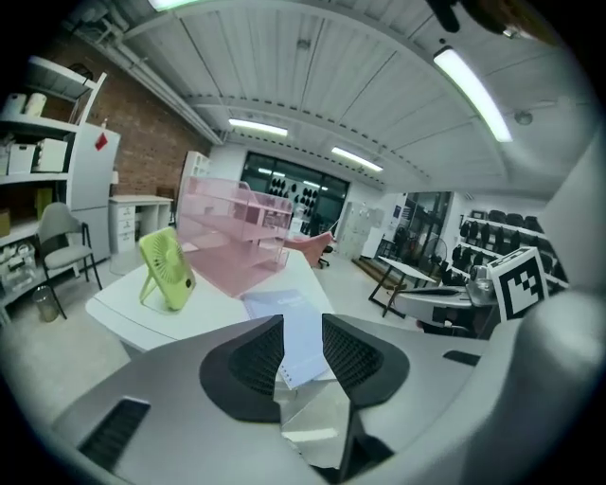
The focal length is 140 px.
### Estimate the distance from the camera to point 278,226. Answer in m.
0.47 m

### So is point 357,271 further from the camera than 7.3 m, would you say? Write 1 for yes and 0 for no.
0

### Let me know the depth of the notebook at 301,334. Answer in m.
0.29 m

